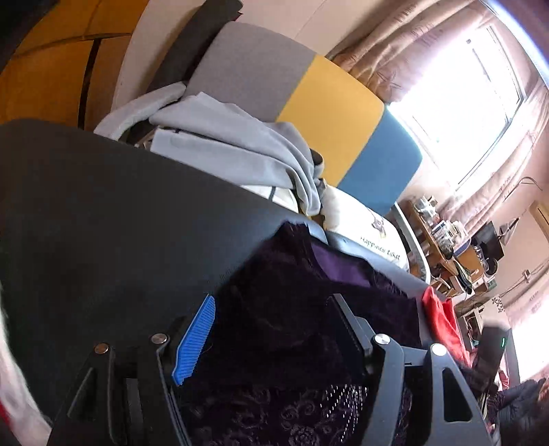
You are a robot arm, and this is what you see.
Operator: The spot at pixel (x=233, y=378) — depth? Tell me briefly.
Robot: Maybe 6.5 inches.
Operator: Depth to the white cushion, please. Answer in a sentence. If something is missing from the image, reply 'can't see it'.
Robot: I'd say 29.3 inches.
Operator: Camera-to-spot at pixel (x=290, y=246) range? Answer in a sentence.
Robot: The depth is 11.6 inches.
